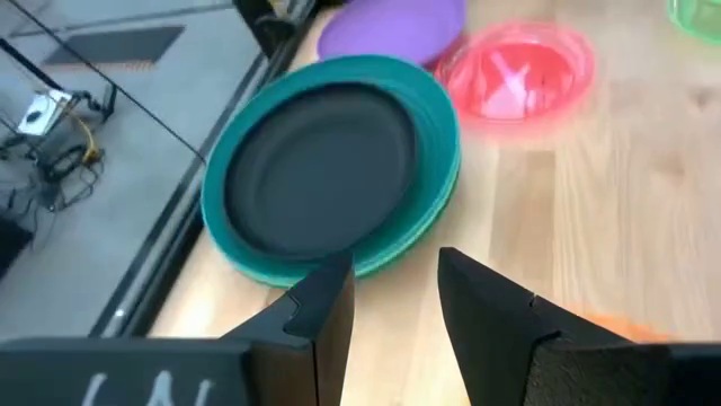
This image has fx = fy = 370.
Q1. how far away is point <54, 297> from the camera in this shot
Give it in cm.
A1. 170.6 centimetres

Q2. Taking point <558, 237> as the closer one, how much farther is point <559, 143>? Give it in cm.
A2. 4.5 centimetres

Q3. What depth does the camera see point <220, 80> at? Give it in cm.
A3. 234.8 centimetres

